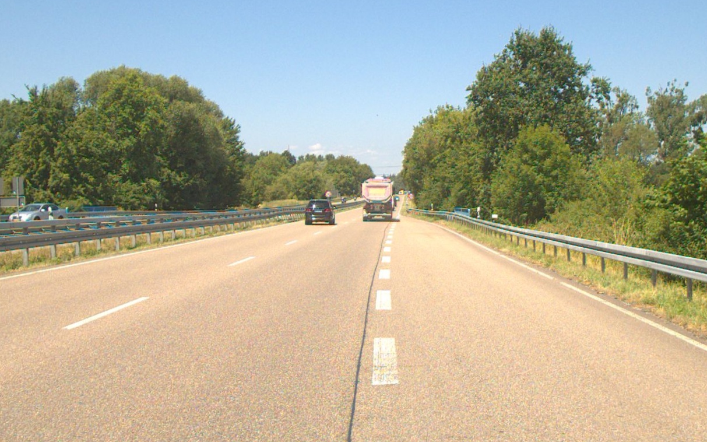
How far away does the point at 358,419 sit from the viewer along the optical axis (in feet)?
22.2

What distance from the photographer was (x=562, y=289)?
17315 millimetres

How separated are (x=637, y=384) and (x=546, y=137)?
43259 mm

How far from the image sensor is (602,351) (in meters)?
10.0

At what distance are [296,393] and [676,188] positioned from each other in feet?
46.8

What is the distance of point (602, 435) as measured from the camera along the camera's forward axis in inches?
252

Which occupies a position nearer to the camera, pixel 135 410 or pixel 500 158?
pixel 135 410

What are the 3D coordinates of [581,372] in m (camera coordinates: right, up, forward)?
(2.12, -1.34, 8.70)

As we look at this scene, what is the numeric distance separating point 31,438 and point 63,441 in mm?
222

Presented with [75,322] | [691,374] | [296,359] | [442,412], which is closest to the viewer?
[442,412]

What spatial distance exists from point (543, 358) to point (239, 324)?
420 cm

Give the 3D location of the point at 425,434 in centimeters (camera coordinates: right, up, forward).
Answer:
(49, -137, 637)

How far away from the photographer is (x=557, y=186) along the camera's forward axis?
4972 cm

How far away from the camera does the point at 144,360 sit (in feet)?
30.1

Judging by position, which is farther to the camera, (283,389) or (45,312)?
(45,312)

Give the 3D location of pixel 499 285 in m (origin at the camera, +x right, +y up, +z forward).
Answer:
(2.82, -1.18, 18.13)

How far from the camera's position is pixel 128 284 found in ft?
58.1

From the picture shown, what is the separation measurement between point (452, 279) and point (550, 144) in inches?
1273

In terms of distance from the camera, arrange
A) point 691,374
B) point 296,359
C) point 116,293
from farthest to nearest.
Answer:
point 116,293 > point 296,359 > point 691,374

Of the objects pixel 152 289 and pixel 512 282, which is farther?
pixel 512 282

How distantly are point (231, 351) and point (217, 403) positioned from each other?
257 cm

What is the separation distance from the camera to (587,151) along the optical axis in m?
57.7

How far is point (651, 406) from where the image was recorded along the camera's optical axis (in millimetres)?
7311
